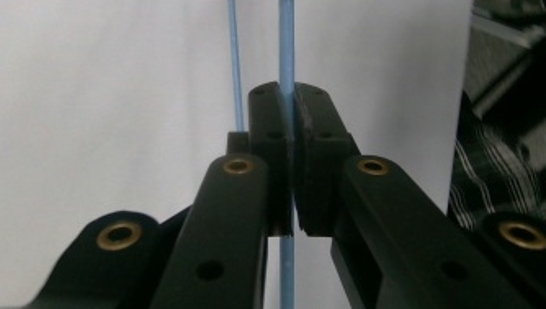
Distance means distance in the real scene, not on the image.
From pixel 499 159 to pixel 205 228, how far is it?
1.048 ft

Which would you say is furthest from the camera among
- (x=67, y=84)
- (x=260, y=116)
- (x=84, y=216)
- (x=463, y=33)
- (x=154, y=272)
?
(x=463, y=33)

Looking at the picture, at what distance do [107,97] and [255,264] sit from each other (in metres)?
0.220

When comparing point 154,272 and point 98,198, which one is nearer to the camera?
point 154,272

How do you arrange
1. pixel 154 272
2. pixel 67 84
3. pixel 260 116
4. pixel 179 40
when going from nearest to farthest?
pixel 154 272 → pixel 260 116 → pixel 67 84 → pixel 179 40

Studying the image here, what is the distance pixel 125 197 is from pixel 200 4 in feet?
0.529

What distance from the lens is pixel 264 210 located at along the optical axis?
69mm

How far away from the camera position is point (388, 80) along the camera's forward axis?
27.9 centimetres

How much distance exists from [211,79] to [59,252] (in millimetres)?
146

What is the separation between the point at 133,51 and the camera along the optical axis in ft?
0.832

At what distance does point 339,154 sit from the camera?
0.286 ft

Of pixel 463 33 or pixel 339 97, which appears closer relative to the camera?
pixel 339 97

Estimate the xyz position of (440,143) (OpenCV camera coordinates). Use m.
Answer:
(0.125, -0.009, 0.267)

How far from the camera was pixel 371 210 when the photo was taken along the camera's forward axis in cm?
6.8

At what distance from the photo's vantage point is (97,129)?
229mm

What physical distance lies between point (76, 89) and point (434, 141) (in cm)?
25.8

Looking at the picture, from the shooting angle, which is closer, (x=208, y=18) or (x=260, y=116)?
(x=260, y=116)

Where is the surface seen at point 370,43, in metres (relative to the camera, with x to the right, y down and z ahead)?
(0.079, -0.091, 0.290)

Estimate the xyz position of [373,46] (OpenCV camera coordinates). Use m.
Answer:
(0.082, -0.088, 0.289)

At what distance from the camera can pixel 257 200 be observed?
71mm

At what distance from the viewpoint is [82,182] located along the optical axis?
0.216 m

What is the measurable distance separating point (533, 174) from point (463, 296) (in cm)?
32.1

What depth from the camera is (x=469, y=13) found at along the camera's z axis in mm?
320
